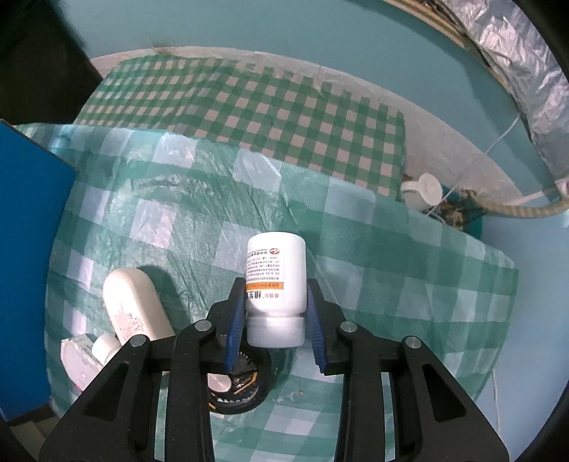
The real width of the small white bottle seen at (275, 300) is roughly 2.8 cm.
